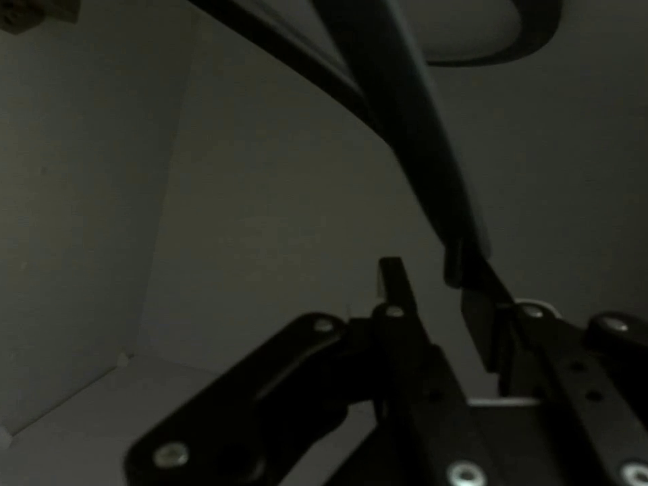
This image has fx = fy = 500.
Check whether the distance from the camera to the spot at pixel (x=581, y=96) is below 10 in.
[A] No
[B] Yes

[A] No

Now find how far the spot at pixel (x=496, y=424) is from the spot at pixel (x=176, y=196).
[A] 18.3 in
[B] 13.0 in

[A] 18.3 in

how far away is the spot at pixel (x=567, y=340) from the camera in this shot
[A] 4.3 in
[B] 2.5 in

[A] 4.3 in

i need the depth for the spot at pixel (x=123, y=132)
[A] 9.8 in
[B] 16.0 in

[B] 16.0 in

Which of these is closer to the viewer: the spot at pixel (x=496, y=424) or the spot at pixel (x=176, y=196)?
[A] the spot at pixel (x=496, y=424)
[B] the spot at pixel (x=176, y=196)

[A] the spot at pixel (x=496, y=424)

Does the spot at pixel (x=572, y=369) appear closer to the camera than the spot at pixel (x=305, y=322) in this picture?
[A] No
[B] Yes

[B] Yes

